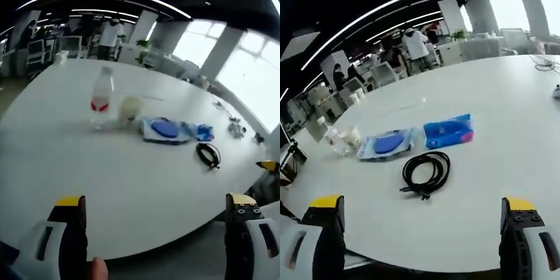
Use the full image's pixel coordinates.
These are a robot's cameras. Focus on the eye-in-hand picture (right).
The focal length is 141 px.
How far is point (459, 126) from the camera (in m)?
0.36
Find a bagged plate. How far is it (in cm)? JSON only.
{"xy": [384, 144], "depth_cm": 43.5}
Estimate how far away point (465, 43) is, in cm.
116.9
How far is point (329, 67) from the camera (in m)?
4.25
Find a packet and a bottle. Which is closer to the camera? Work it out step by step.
Packet: at (448, 130), depth ≈ 37.2 cm
Bottle: at (337, 140), depth ≈ 47.2 cm
Depths: 37.2 < 47.2
Closer: packet
